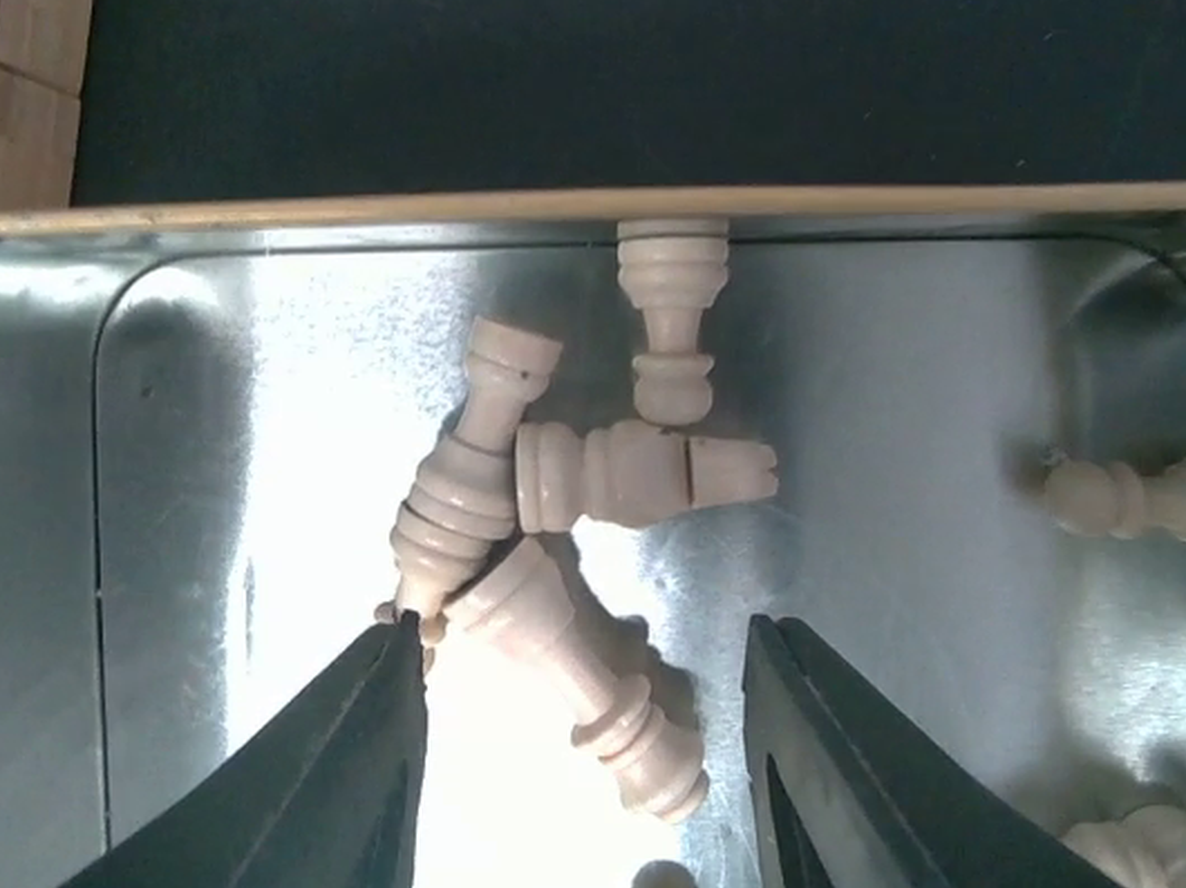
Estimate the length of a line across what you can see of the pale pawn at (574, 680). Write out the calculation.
Real size ≈ 4.7 cm
Endpoints: (484, 576), (689, 812)
Size in the image = √((689 - 484)² + (812 - 576)²) = 313 px
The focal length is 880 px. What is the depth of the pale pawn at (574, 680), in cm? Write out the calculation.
Depth = focal length · real size / size in the image = 880 · 4.7 / 313 = 13.2 cm
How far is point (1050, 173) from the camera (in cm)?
13.9
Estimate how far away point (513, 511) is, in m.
0.129
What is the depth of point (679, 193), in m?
0.089
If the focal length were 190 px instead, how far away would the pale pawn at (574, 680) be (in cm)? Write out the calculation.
Depth = focal length · real size / size in the image = 190 · 4.7 / 313 = 2.9 cm
